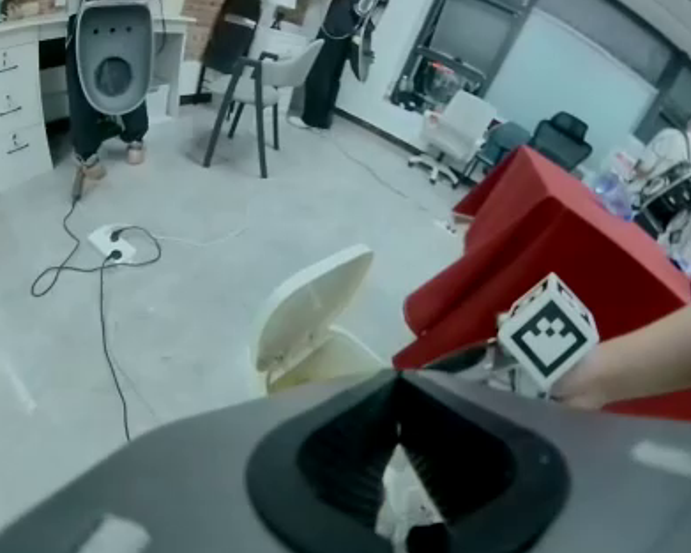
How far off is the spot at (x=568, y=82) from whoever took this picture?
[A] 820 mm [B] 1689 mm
[B] 1689 mm
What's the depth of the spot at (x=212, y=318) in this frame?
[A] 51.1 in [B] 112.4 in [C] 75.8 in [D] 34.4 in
[D] 34.4 in
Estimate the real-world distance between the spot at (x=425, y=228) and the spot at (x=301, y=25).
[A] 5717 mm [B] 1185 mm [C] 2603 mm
[C] 2603 mm
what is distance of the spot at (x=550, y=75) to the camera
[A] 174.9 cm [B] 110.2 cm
[A] 174.9 cm
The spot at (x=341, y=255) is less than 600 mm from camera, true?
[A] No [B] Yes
[B] Yes
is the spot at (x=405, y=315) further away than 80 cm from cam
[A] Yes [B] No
[B] No
